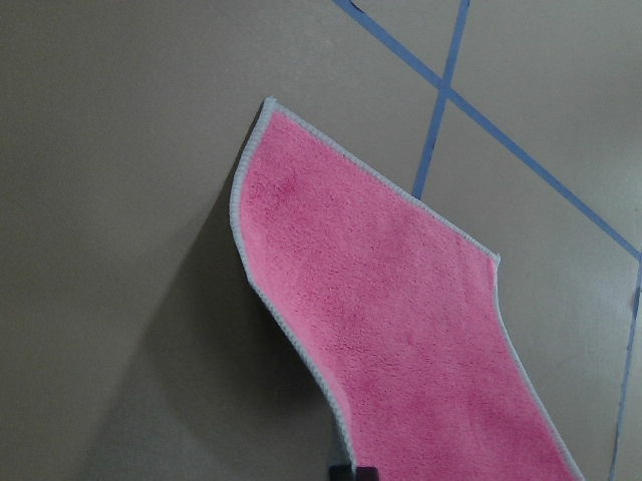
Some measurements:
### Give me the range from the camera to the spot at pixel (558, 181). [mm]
approx. 463 mm

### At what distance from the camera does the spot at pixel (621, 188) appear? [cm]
approx. 54.5 cm

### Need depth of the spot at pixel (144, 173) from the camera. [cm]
approx. 23.4 cm

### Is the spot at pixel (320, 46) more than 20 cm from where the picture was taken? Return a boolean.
true

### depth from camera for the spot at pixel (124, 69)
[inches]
approx. 9.1 in

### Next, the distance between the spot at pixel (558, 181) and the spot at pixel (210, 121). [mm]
approx. 363 mm

